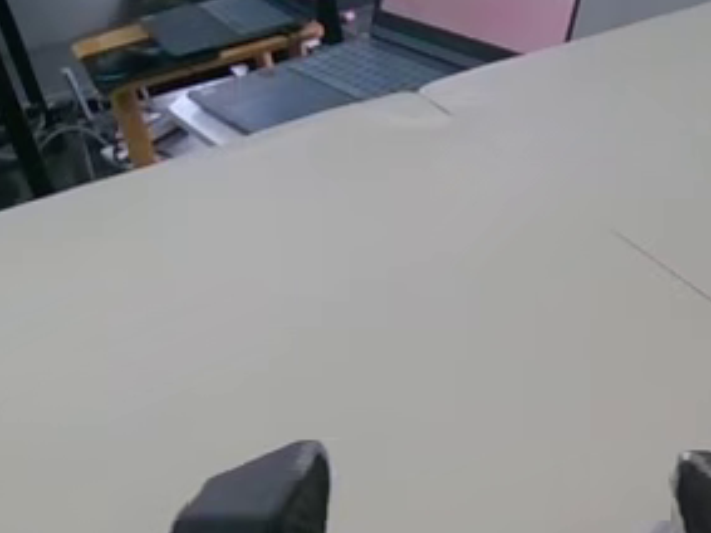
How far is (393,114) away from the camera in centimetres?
57.5

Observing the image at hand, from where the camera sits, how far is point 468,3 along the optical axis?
1033 mm

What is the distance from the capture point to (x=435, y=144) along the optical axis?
0.52m

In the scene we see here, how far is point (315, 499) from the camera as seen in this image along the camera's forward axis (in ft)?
0.29

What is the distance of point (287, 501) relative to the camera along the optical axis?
79mm

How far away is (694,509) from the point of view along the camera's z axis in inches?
3.66

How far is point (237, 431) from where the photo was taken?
1.065 ft
